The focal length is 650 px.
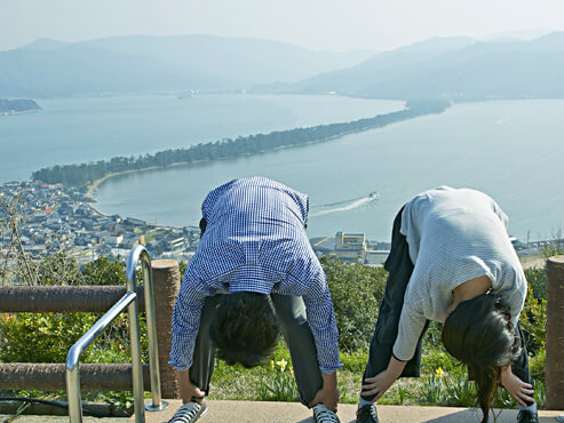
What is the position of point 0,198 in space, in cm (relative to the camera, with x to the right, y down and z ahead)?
(-420, -20, 977)

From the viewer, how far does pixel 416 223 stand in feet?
8.60

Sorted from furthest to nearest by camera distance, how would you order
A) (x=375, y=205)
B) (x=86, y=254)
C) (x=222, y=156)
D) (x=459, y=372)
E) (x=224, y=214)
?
1. (x=222, y=156)
2. (x=375, y=205)
3. (x=86, y=254)
4. (x=459, y=372)
5. (x=224, y=214)

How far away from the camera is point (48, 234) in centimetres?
1319

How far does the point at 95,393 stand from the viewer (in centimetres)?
401

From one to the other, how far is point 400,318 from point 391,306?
24cm

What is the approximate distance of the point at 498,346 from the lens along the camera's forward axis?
2078 mm

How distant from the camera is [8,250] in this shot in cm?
865

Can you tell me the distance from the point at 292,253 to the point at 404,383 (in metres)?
2.16

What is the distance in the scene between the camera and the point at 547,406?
3016mm

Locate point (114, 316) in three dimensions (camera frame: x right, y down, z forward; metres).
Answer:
(-0.64, 0.40, 2.49)

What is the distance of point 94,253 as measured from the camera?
52.8 feet

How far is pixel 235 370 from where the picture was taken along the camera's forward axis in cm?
437

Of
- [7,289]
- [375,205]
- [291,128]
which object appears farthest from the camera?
[291,128]

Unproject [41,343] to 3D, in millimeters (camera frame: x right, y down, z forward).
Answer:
(-1594, 878, 4341)

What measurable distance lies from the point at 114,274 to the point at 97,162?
162 ft

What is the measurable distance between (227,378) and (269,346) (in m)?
2.11

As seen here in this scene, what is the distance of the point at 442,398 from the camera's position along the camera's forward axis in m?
3.58

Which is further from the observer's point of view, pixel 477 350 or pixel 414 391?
pixel 414 391

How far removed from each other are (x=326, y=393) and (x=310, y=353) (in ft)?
0.66

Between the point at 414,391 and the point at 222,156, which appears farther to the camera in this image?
the point at 222,156

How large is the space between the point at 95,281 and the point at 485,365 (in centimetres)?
858

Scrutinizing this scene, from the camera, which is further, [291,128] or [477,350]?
[291,128]
